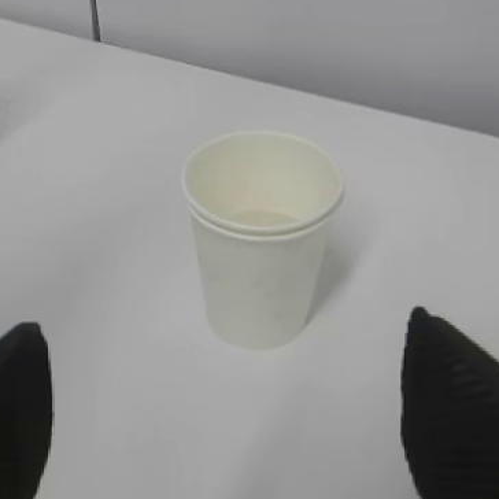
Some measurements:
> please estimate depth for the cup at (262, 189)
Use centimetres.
33.7
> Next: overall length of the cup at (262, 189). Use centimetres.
10.4
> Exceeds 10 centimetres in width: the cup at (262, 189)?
No.
